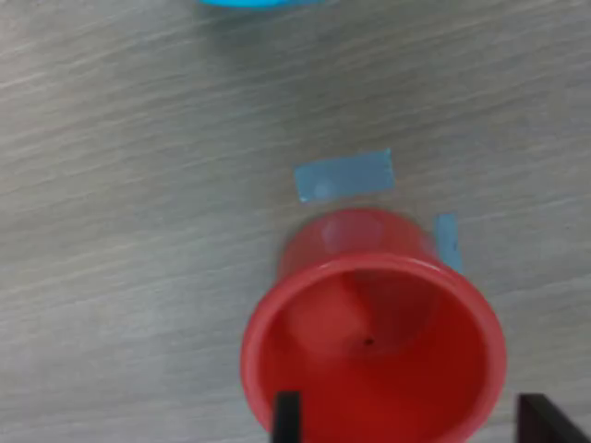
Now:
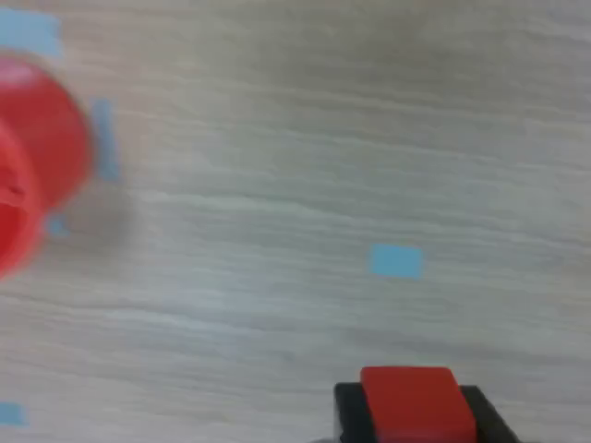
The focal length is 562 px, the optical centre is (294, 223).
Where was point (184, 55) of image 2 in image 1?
[530, 140]
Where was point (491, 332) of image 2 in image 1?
out of view
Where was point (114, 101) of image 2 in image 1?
[454, 212]
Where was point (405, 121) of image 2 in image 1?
out of view
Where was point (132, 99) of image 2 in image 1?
[475, 203]
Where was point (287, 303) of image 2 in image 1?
out of view
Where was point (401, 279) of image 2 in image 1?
out of view
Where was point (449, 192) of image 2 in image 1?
out of view
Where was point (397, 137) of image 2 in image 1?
out of view
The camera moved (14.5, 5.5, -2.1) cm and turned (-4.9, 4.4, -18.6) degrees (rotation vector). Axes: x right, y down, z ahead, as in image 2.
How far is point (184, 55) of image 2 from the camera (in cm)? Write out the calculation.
In image 1: (530, 140)
Lens distortion: small
Without the rotation = (530, 140) rotated by (4.9, -4.4, 18.6) degrees = (505, 166)
Shift in x = 505 - 184 = 321 px
Pixels from centre = 505 - 294 = 211 px
Depth = (focal length * move right - pixels from centre * move ahead) / shift = (562 * 14.5 - 211 * (-2.1)) / 321 = (8149 - (-443.1)) / 321 = 8592.1 / 321 = 26.8 cm
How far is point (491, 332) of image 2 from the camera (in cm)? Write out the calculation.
In image 1: out of view, so can't triangulate
Estimated depth ~ 32.4 cm
